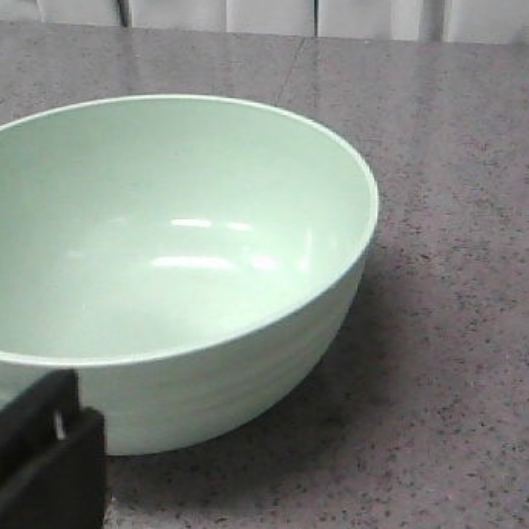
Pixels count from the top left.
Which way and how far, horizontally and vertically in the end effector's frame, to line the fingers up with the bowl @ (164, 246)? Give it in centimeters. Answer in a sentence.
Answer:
Move the gripper 8.4 cm left and 8.9 cm down.
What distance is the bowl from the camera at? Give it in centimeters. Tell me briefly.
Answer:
Somewhere near 40.8 cm.
